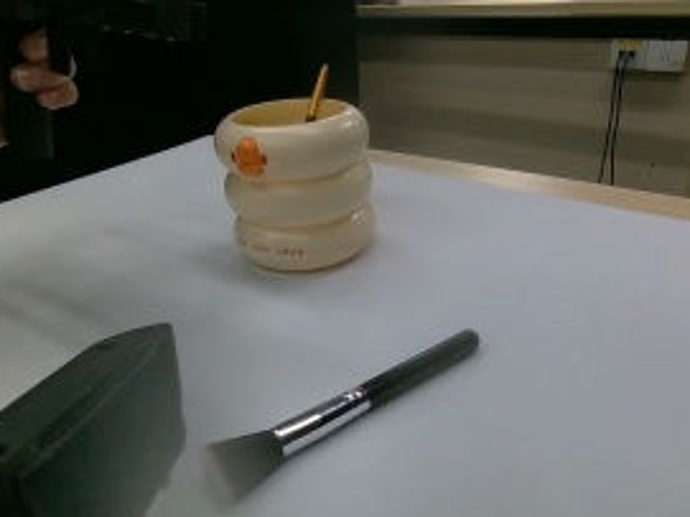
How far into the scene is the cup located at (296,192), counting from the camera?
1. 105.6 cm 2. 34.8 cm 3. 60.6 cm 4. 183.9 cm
2. 34.8 cm
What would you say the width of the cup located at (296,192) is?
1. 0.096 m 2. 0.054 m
1. 0.096 m
